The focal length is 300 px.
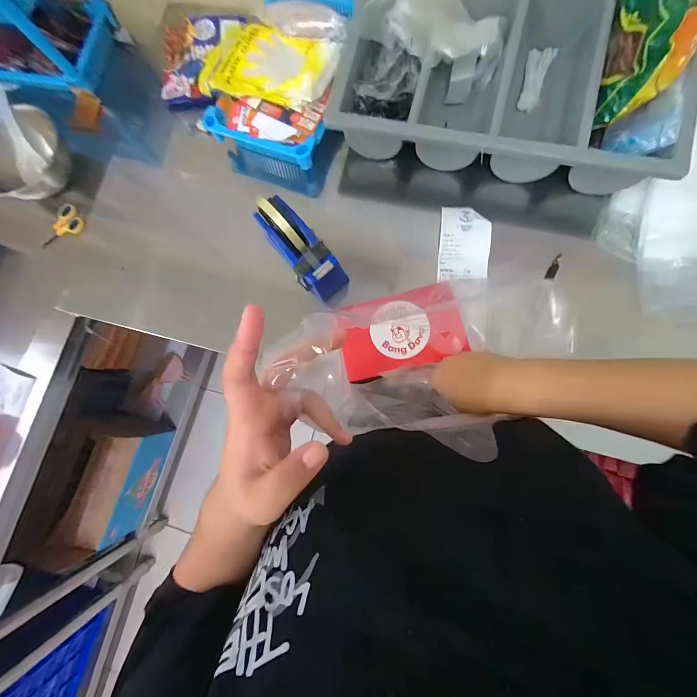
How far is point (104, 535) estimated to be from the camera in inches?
39.67

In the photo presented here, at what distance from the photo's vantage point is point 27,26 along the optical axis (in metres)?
0.548

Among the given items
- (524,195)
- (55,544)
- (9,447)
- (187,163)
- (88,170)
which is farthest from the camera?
(55,544)

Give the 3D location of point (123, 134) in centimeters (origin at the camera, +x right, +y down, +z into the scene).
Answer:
(-54.8, -52.2, 73.9)

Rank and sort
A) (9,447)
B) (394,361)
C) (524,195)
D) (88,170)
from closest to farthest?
(394,361), (524,195), (9,447), (88,170)

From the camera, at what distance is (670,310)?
445 mm

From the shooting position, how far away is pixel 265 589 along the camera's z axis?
0.671ft

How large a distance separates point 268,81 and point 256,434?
0.588 metres

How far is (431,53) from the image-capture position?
448 mm

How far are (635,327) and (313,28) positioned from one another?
2.339 ft

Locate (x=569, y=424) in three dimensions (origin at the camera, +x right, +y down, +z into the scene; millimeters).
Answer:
(234, 81, 321)

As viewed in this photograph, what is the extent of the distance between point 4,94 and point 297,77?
24.76 inches

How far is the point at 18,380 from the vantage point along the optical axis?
616 millimetres

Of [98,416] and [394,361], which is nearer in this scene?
[394,361]

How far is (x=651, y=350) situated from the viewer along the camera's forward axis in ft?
1.569

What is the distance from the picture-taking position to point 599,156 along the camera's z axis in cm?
42.7

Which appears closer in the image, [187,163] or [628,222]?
[628,222]

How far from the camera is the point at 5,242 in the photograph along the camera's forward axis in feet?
2.748

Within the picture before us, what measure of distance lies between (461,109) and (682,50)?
27.2 centimetres

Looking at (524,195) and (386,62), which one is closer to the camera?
(386,62)

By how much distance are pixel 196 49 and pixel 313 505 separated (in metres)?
0.817

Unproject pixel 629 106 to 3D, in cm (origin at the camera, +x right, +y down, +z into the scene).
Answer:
(39.2, -33.7, 42.3)

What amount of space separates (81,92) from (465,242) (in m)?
0.868
